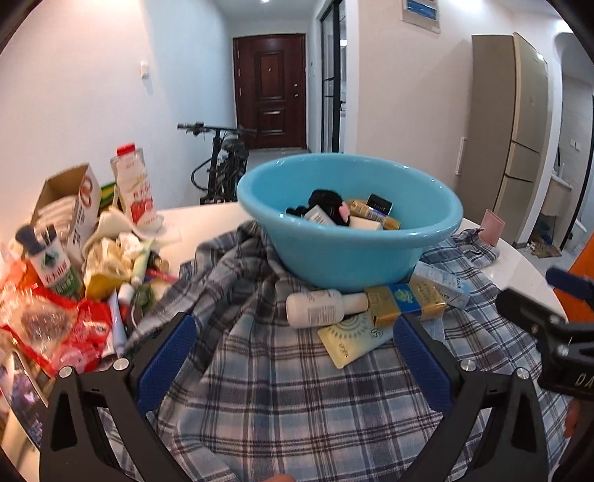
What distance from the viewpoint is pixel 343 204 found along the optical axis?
0.968 ft

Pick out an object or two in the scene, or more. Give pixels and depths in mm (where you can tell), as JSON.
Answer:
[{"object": "light blue basin", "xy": [348, 255], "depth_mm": 221}, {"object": "carton", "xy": [71, 213]}, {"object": "milk bottle", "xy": [136, 194], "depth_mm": 358}, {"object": "white bottle", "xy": [317, 308], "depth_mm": 231}, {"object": "green-label bottle", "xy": [52, 263]}, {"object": "plaid cloth", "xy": [294, 404], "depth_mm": 176}]

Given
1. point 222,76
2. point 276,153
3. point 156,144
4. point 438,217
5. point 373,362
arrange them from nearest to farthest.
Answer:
point 373,362
point 438,217
point 156,144
point 222,76
point 276,153

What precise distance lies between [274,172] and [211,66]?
2.55 metres

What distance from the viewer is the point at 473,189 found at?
55.25 inches

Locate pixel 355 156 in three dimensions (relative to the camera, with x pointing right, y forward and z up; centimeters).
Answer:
(11.1, 41.5, 16.1)

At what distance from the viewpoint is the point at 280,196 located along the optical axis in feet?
1.24

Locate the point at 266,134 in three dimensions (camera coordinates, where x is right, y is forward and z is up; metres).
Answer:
(-0.517, 3.670, 1.810)

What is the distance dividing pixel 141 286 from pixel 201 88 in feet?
7.25

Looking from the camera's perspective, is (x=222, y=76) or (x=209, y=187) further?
(x=222, y=76)

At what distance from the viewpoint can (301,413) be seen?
168mm

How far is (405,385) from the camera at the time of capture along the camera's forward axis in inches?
7.21

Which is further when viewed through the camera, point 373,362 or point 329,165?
point 329,165

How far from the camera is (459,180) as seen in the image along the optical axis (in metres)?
1.55

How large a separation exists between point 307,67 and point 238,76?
1.13 meters

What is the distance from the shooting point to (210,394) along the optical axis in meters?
0.16

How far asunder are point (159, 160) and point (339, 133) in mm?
1849

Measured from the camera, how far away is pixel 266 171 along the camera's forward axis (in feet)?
1.16
